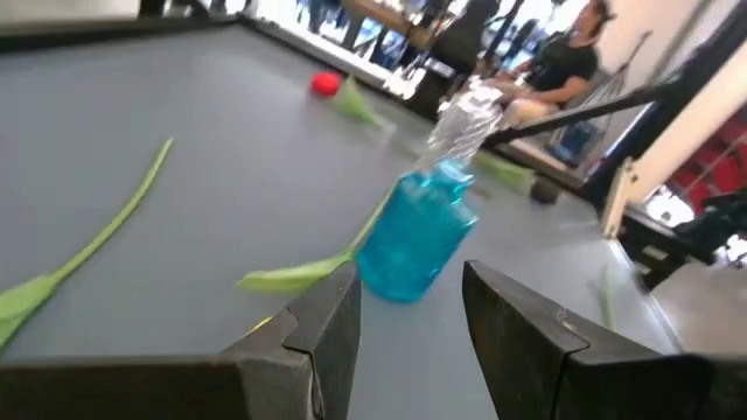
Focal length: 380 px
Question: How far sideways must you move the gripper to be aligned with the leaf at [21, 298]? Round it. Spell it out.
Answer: left: eighteen centimetres

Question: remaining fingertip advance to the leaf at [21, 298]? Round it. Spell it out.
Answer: six centimetres

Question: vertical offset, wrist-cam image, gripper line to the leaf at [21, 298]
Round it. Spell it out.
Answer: down: four centimetres

